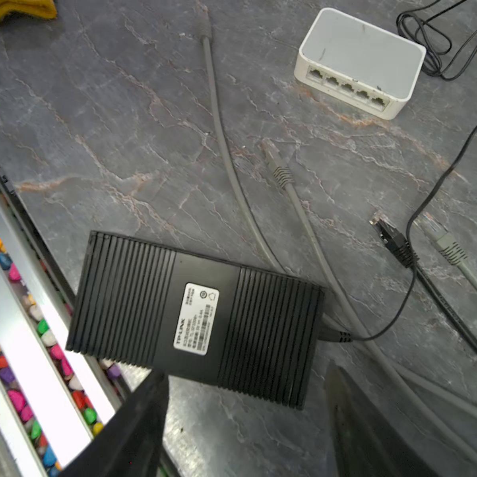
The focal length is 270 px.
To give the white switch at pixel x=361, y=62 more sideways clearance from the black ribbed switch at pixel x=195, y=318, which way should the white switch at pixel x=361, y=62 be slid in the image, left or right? right
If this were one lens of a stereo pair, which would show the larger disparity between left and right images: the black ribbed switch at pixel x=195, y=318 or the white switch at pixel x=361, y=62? the black ribbed switch
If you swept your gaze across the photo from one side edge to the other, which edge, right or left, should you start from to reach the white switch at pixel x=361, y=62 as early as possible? right
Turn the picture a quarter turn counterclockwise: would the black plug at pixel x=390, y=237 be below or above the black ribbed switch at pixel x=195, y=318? above
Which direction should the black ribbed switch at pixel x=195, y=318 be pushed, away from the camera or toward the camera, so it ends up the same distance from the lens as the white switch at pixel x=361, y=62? away from the camera
